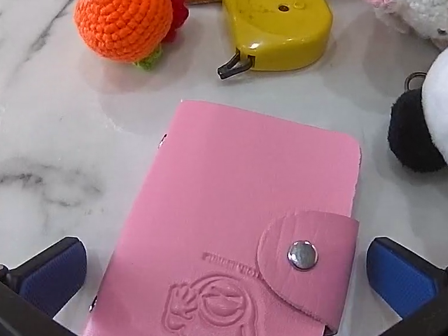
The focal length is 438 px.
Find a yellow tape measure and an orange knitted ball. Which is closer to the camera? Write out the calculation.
Yellow tape measure: pixel (277, 25), depth ≈ 17.9 cm
Orange knitted ball: pixel (122, 14), depth ≈ 15.6 cm
Compare the depths: 15.6 < 17.9
Answer: orange knitted ball
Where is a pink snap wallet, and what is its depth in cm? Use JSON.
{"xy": [239, 235], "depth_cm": 13.1}
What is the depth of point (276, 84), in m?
0.184
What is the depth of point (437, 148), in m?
0.148
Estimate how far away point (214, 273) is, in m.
0.125
